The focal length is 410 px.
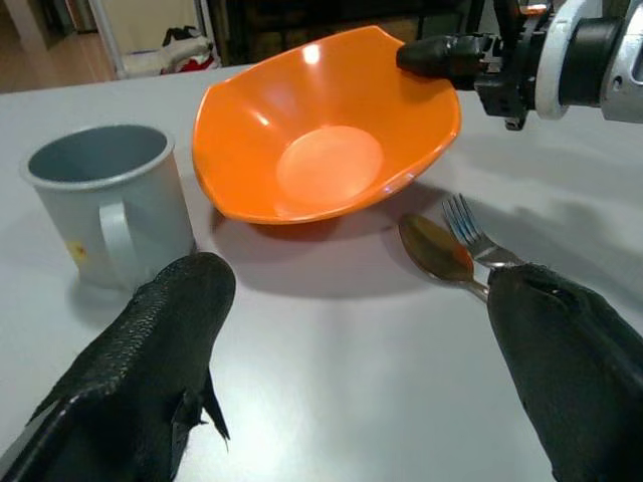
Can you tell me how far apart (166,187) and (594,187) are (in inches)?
13.62

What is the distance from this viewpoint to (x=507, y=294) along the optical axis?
0.296 feet

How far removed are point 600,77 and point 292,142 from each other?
9.13 inches

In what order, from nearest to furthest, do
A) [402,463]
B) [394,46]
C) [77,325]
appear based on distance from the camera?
1. [402,463]
2. [77,325]
3. [394,46]

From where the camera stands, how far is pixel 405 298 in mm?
255

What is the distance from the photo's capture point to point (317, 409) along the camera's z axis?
0.201 meters

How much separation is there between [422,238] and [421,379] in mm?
110

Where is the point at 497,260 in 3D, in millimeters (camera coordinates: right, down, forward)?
(115, 13, 275)

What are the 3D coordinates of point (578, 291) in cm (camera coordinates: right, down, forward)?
(4.6, 0.9, 7.5)

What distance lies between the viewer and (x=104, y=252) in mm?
239

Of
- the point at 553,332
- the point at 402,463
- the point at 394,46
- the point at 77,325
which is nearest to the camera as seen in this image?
the point at 553,332

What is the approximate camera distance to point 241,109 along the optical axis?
1.150 ft

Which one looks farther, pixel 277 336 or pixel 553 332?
pixel 277 336

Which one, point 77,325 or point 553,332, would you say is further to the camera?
point 77,325

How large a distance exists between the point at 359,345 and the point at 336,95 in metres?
0.229

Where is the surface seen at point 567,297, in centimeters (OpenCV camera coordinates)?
(4.4, 1.0, 7.5)

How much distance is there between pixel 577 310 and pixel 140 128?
0.864 ft

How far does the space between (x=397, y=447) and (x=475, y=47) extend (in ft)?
0.772

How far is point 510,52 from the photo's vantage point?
0.243 m

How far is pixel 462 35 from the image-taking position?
26.9 cm

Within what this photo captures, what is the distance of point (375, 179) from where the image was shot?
12.29 inches

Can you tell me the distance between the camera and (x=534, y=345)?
0.078 m

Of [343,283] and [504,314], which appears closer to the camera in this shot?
[504,314]
